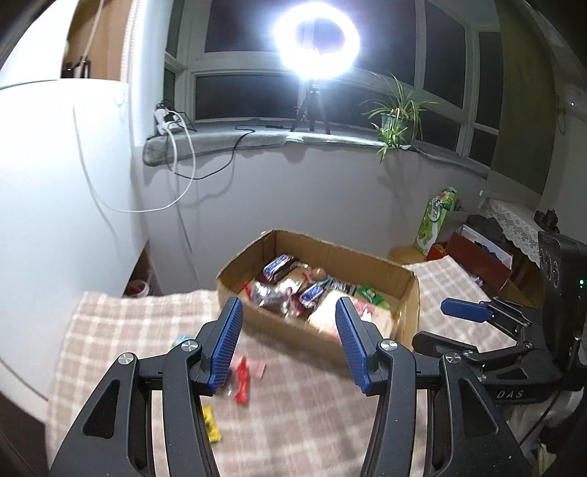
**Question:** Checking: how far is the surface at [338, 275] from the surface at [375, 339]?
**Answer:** Roughly 307 millimetres

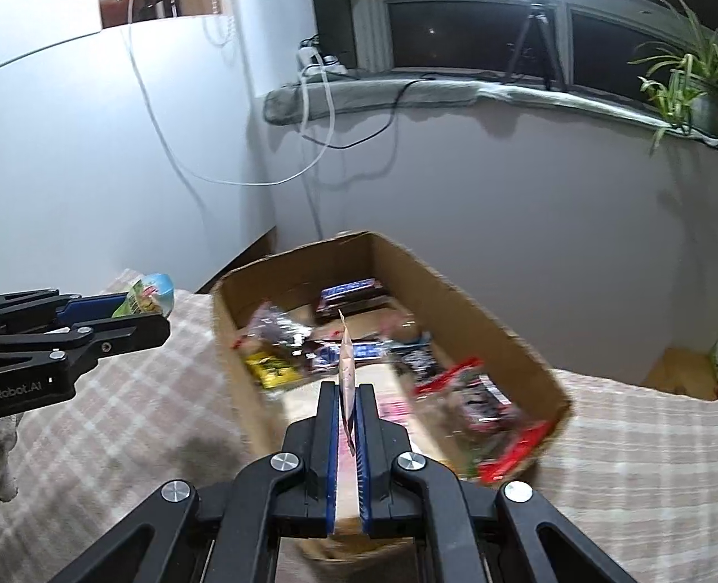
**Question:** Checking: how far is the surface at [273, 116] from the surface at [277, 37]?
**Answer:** Roughly 237 millimetres

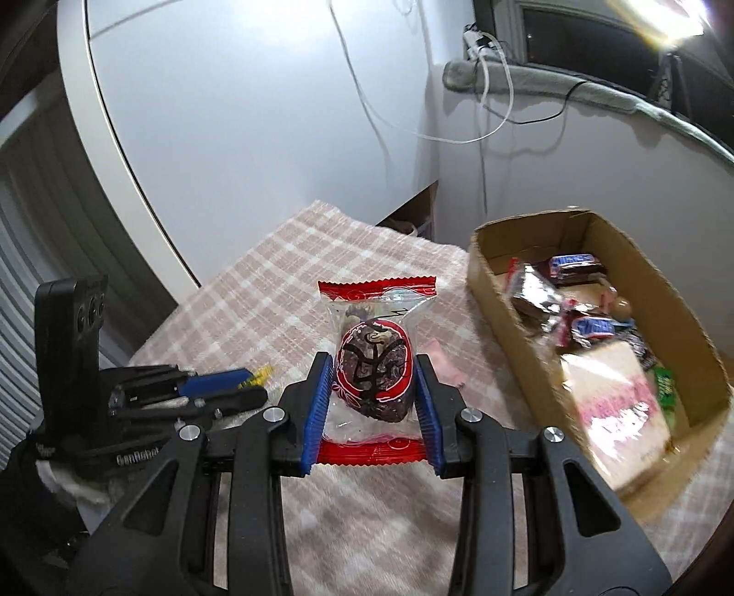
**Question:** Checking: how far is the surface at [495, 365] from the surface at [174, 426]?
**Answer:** Roughly 226 millimetres

